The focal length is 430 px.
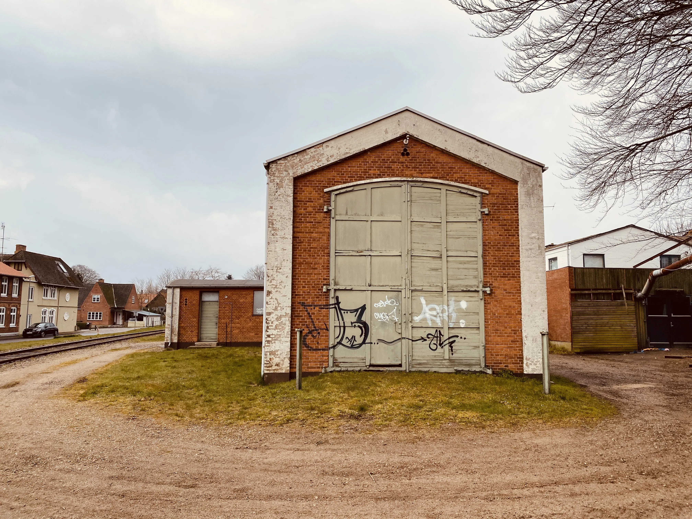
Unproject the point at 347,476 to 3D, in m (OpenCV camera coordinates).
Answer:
(0.02, 2.44, 4.80)

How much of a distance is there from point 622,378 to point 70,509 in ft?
40.0

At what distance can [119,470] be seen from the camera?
5000 millimetres

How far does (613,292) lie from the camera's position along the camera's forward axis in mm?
19547

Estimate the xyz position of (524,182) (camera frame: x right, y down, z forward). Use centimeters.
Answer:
(428, -185, 1027)

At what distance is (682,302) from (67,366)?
26.1 metres

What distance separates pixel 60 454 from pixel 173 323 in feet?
50.4

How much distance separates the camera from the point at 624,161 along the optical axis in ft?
31.6

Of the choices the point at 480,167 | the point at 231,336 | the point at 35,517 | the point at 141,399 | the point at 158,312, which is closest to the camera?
the point at 35,517

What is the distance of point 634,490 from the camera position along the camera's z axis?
438cm

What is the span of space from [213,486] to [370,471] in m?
1.74

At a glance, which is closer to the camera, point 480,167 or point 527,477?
point 527,477

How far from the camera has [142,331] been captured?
42.7 metres

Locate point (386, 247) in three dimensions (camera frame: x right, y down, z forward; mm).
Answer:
(974, -299, 10250)

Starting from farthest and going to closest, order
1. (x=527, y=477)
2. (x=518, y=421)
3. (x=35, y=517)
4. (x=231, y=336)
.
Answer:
1. (x=231, y=336)
2. (x=518, y=421)
3. (x=527, y=477)
4. (x=35, y=517)

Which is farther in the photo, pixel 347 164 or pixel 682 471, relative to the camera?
pixel 347 164

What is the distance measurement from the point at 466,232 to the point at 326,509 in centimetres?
758

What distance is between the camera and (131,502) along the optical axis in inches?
165

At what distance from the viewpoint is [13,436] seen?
6.41 metres

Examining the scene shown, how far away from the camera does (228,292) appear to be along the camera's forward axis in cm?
2109

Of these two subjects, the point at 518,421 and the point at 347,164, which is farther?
the point at 347,164

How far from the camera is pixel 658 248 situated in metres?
24.2

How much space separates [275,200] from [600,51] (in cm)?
696
